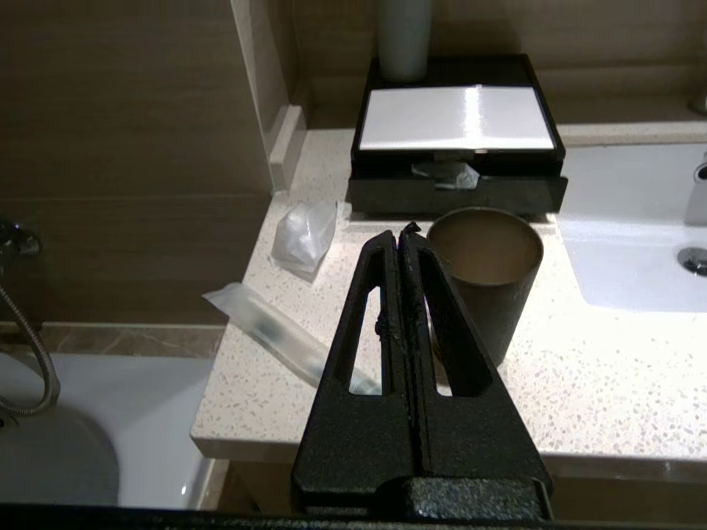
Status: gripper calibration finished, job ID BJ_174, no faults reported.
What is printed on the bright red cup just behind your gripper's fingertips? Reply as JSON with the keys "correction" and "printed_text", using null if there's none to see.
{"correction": "The cup is dark brownish-grey, not bright red.", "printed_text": null}
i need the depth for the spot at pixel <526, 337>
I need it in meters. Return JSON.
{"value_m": 0.391}
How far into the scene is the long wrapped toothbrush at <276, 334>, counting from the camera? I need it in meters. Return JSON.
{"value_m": 0.400}
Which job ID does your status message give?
Job ID BJ_174.
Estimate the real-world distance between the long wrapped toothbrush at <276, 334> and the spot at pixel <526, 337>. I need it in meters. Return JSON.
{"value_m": 0.206}
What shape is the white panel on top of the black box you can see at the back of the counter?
It's a flat rectangle.
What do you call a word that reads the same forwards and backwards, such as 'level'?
A word that reads the same in both directions is called a palindrome.
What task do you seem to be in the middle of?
I seem to be tidying or handling toiletries on a bathroom counter, with my gripper reaching towards the items there.
